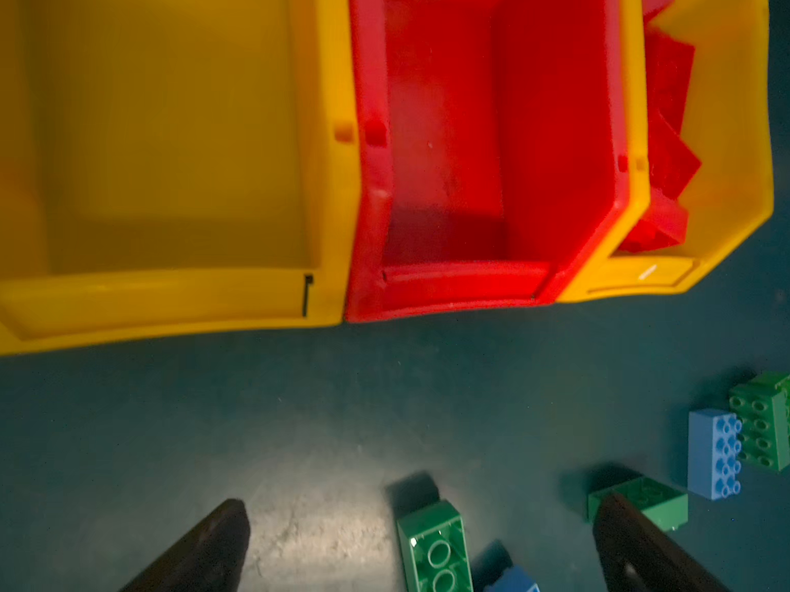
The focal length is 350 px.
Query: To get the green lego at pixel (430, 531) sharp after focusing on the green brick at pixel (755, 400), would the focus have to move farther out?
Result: no
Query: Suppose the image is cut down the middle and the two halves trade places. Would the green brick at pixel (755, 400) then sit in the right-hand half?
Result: no
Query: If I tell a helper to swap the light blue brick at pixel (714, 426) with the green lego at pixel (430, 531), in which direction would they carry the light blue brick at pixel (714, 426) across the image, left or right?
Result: left
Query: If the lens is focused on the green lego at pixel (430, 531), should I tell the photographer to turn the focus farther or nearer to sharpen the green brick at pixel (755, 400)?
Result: farther
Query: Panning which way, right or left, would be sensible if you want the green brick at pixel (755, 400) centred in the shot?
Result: right
